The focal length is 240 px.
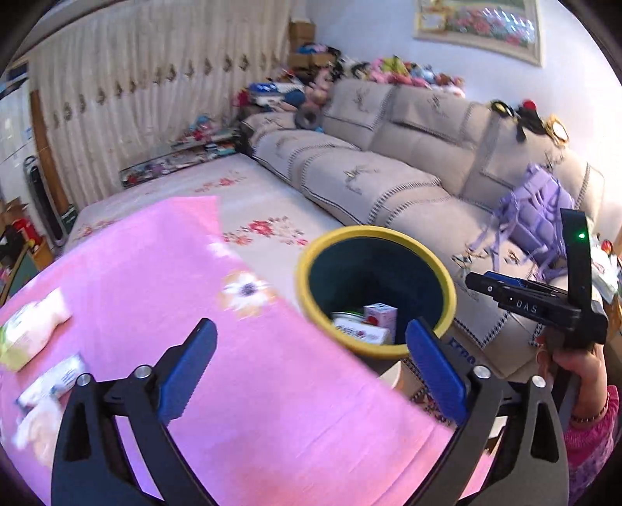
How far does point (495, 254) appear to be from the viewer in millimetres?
669

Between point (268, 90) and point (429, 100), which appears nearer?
point (429, 100)

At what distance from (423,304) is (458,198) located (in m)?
1.04

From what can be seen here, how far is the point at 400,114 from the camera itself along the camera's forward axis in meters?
1.32

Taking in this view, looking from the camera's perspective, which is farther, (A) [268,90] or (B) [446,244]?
(A) [268,90]

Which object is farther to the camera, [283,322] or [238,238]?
[238,238]

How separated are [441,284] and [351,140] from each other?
166.2 centimetres

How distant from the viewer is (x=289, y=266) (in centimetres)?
102.6

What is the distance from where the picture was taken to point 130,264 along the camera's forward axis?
10.00 inches

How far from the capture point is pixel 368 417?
0.494 feet

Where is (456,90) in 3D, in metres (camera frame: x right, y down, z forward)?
(0.965, -1.090, 1.057)

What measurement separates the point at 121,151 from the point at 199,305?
2752 mm

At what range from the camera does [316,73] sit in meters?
1.88

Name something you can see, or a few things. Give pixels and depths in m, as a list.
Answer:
- pink worktop (271, 408): 0.155 m

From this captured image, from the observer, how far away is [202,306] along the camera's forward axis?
0.22m

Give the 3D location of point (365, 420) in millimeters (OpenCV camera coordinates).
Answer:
(43, 126, 149)

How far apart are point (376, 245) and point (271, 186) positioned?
1.36 metres

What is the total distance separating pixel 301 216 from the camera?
1.33 m
